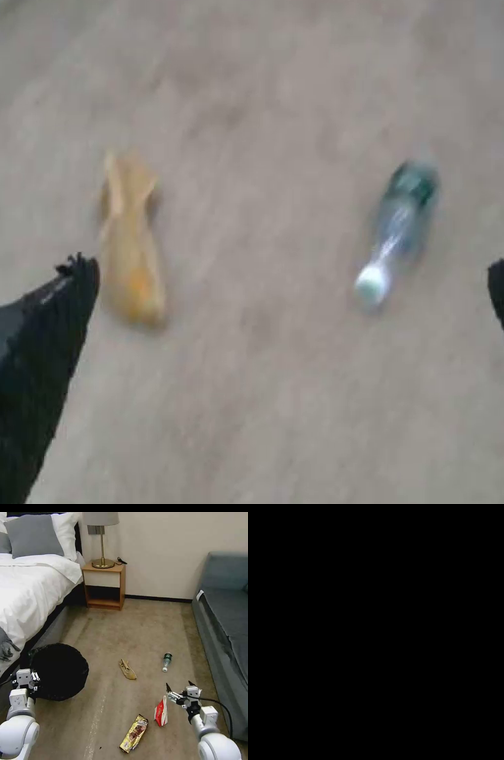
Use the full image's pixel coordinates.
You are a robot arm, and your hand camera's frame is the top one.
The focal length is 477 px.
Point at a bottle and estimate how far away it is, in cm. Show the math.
Location: (397, 231)
Opposite edges: (375, 227), (422, 242)
Size in pixels = √((422 − 375)² + (242 − 227)²) = 49 px
True size ≈ 6.0 cm
Depth = focal length × true size ÷ size in pixels = 477 × 6.0 ÷ 49 = 58.4 cm
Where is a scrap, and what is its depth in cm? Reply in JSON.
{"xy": [132, 257], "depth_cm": 51.1}
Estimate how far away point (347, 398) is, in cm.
47.4
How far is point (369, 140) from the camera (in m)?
0.721
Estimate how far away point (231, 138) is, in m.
0.704
